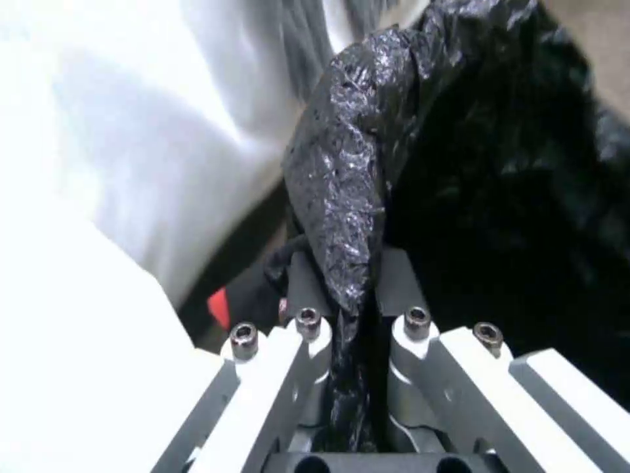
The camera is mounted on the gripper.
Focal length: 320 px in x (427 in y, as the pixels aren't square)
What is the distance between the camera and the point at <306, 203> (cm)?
11.2
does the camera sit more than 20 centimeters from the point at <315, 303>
no
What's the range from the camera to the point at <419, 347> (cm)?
8.9
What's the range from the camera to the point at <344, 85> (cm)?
11.6
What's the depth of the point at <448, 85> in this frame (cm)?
14.4
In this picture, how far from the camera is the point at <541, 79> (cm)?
15.4
